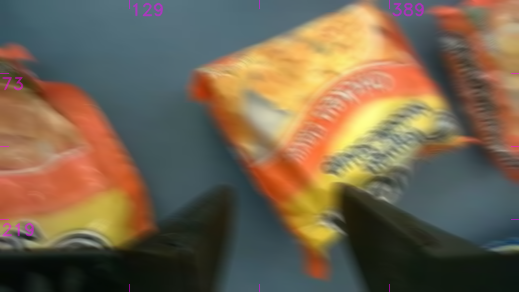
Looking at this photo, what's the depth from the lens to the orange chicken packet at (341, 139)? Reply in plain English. I'd say 12.7 centimeters.
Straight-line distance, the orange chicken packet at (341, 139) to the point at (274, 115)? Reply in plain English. Around 3.4 centimeters, point to point.
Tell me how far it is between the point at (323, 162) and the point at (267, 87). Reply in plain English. 4.5 centimeters or so.
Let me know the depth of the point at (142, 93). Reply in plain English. Close to 14.4 centimeters.
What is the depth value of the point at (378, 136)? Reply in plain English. Roughly 13.1 centimeters.
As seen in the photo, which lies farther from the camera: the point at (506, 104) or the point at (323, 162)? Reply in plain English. The point at (506, 104) sits farther back.
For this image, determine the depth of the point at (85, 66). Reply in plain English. Close to 14.0 centimeters.
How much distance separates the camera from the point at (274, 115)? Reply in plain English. Depth: 12.5 centimeters.
